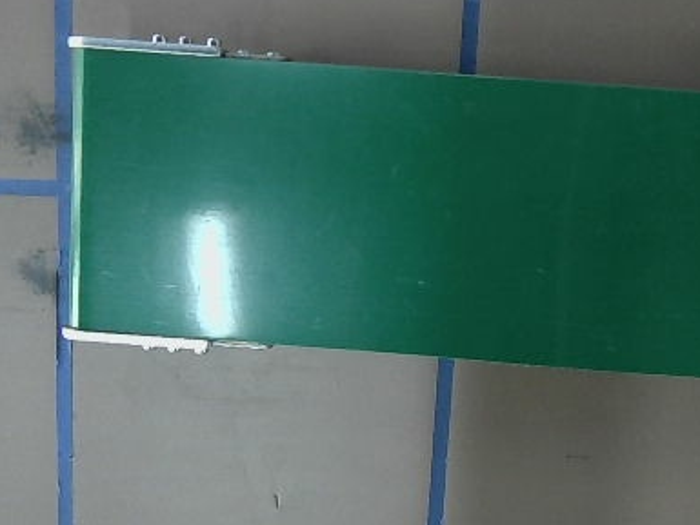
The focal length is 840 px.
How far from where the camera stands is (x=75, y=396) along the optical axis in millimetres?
543

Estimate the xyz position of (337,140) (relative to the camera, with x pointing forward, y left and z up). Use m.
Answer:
(0.440, 0.006, 0.063)

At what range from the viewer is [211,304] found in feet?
1.493

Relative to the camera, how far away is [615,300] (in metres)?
0.437

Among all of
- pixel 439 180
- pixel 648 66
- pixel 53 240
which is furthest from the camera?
pixel 53 240

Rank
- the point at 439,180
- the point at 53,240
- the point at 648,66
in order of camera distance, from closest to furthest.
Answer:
the point at 439,180 < the point at 648,66 < the point at 53,240

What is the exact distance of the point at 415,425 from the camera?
0.528 metres

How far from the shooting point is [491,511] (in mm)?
531

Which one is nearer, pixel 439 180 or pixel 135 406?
pixel 439 180

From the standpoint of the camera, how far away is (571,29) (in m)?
0.494

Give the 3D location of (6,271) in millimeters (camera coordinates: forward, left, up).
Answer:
(537, 215, -6)

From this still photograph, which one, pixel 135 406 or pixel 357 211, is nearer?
pixel 357 211

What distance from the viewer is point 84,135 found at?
452 mm

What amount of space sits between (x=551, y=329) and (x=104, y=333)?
241 mm

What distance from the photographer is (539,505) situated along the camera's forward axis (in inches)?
20.80

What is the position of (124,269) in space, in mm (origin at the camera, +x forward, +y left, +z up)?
(457, 121, -4)

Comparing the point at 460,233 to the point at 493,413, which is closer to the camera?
the point at 460,233

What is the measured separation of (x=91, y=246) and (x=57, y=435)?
15.8 cm

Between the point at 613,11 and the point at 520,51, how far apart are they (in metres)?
0.058

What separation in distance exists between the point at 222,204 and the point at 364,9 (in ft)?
0.494

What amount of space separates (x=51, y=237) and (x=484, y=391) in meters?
0.287

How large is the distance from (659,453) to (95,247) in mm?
360

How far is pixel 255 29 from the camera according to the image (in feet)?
1.667
